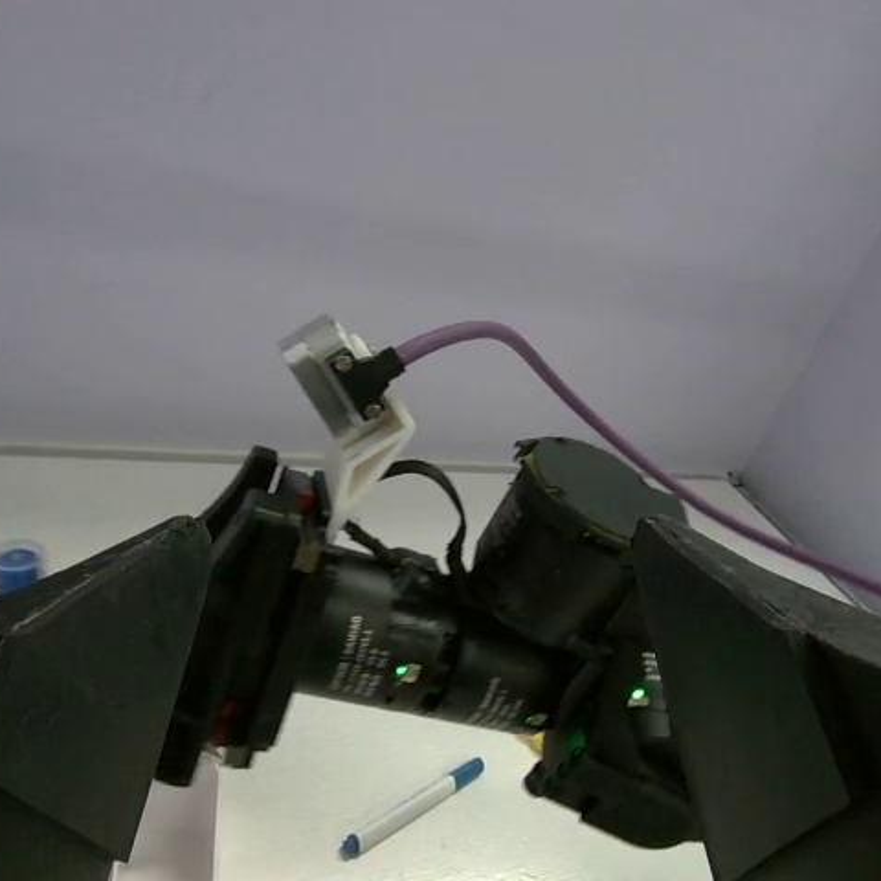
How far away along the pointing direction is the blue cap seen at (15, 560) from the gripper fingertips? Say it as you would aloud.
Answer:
Thirteen centimetres
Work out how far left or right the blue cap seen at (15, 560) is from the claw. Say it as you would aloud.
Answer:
Left: twenty-four centimetres
